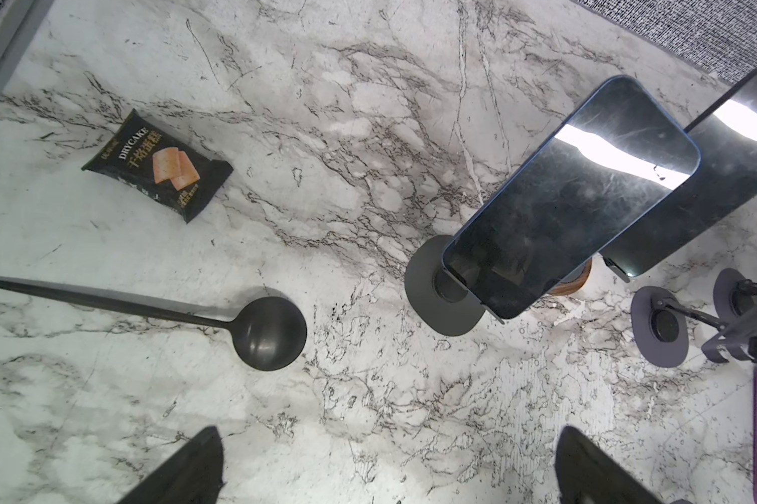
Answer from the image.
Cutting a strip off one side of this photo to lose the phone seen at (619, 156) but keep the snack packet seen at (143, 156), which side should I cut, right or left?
right
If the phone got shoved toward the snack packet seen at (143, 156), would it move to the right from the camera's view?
no
